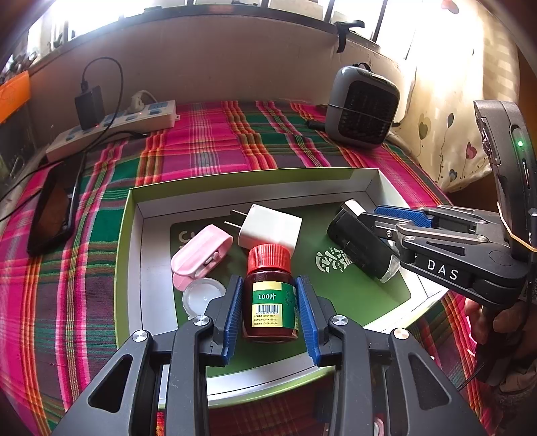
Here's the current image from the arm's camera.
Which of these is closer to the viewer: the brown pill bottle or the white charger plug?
The brown pill bottle is closest.
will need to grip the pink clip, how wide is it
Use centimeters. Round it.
Roughly 2 centimetres.
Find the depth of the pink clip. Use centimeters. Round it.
It's about 12 centimetres away.
